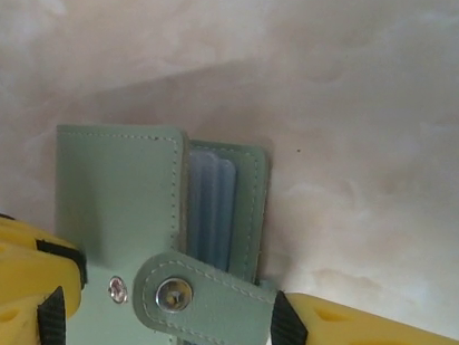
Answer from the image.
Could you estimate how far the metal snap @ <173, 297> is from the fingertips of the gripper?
That's about 2.7 cm.
